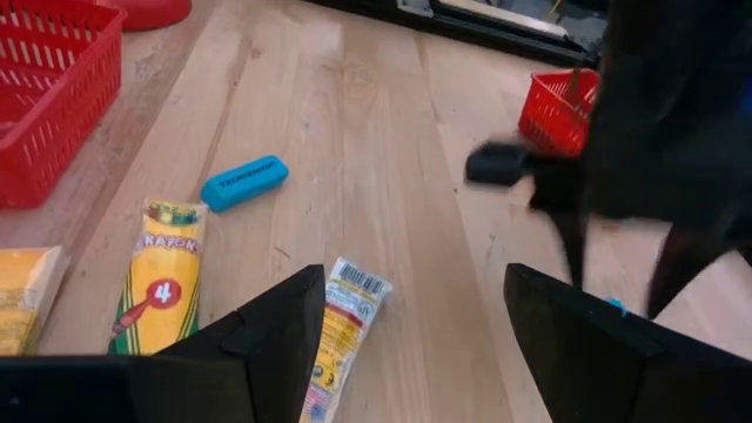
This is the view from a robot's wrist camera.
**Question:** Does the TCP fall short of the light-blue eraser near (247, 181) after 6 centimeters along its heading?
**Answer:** yep

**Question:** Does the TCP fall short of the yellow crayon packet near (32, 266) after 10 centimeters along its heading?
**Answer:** nope

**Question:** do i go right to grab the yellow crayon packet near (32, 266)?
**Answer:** nope

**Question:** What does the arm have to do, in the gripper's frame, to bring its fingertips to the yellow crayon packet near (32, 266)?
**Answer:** 16.7 centimeters to the left; 2.6 centimeters down; 5.6 centimeters forward

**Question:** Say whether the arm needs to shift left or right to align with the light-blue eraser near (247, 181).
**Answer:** left

